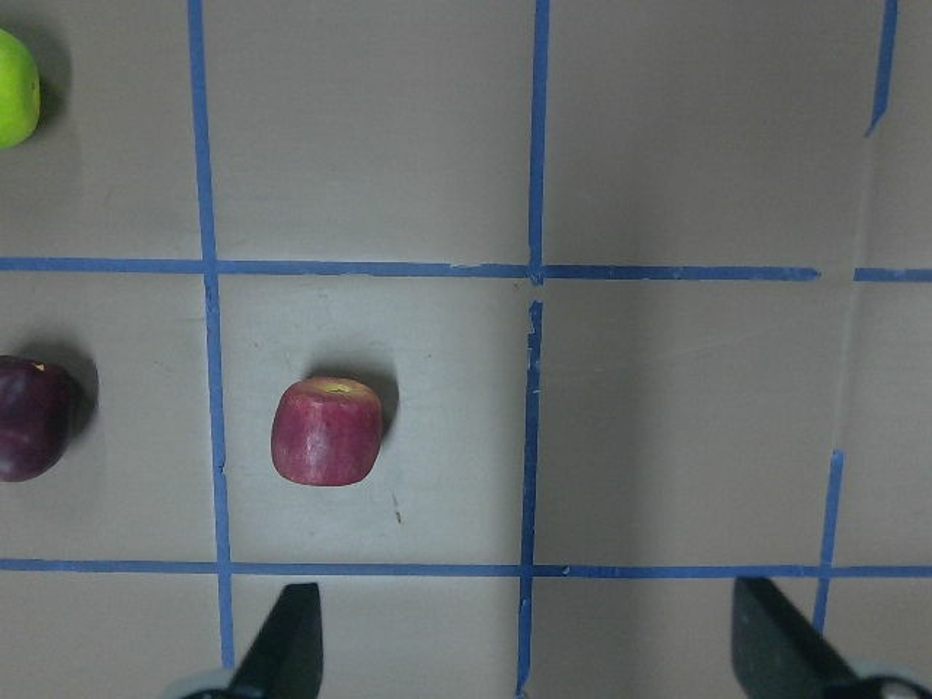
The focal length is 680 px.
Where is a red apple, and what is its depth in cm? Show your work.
Pixel: (329, 431)
Endpoints: (273, 427), (382, 436)
Size in pixels = sqrt((382 - 273)^2 + (436 - 427)^2) = 109 px
Real size ≈ 7.3 cm
Depth = focal length * real size / size in pixels = 680 * 7.3 / 109 = 45.5 cm
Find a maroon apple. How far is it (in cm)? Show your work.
Pixel: (29, 418)
Endpoints: (40, 361), (40, 474)
Size in pixels = 474 - 361 = 113 px
Real size ≈ 8.0 cm
Depth = focal length * real size / size in pixels = 680 * 8.0 / 113 = 48.1 cm
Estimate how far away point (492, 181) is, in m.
0.484
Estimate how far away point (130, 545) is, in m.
0.540
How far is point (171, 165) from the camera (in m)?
0.478
